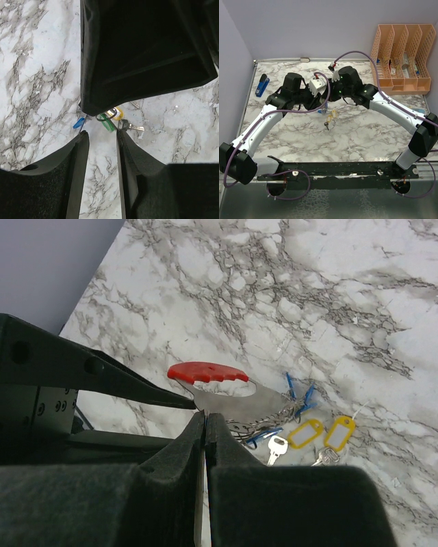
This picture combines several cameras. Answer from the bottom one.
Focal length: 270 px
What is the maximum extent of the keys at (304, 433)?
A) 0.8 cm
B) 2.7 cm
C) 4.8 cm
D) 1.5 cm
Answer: C) 4.8 cm
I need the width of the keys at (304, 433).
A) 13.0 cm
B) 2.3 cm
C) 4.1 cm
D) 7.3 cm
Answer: B) 2.3 cm
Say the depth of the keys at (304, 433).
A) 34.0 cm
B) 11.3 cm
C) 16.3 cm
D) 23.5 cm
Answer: A) 34.0 cm
